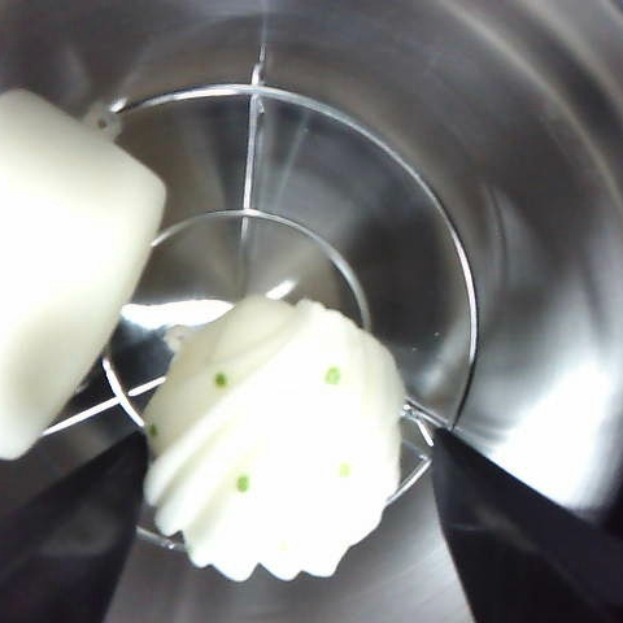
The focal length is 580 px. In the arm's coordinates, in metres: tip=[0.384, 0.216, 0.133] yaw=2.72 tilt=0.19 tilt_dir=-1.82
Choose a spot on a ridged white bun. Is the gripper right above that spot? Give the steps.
Ridged white bun: pixel (265, 390)
Going straight down, the gripper lands at: (292, 450)
Error right in the image ~ -0.005 m
Error up in the image ~ 0.020 m
Image right, in the arm's axes = (cos(yaw), sin(yaw)) = (cos(2.72), sin(2.72)) = (-0.912, 0.409)
Image up, in the arm's axes = (-sin(yaw), cos(yaw)) = (-0.409, -0.912)
Move = error right * image right + error up * image up = -0.005 * (-0.912, 0.409) + 0.020 * (-0.409, -0.912) = (-0.004, -0.020) m
New position = tip + move = (0.384, 0.216) + (-0.004, -0.020) = (0.380, 0.196) m
Distance to move = sqrt((-0.004)**2 + (-0.020)**2) = 0.02040 m
Lined up (within 0.02 m)? 0.02040 >= 0.02, so no
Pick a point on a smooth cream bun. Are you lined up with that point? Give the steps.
Smooth cream bun: pixel (7, 273)
Going straight down, the gripper lands at: (292, 450)
Error right in the image ~ -0.043 m
Error up in the image ~ 0.041 m
Image right, in the arm's axes = (cos(yaw), sin(yaw)) = (cos(2.72), sin(2.72)) = (-0.912, 0.409)
Image up, in the arm's axes = (-sin(yaw), cos(yaw)) = (-0.409, -0.912)
Move = error right * image right + error up * image up = -0.043 * (-0.912, 0.409) + 0.041 * (-0.409, -0.912) = (0.022, -0.055) m
New position = tip + move = (0.384, 0.216) + (0.022, -0.055) = (0.406, 0.161) m
Distance to move = sqrt(0.022**2 + (-0.055)**2) = 0.059 m
Lined up (within 0.02 m)? 0.059 >= 0.02, so no
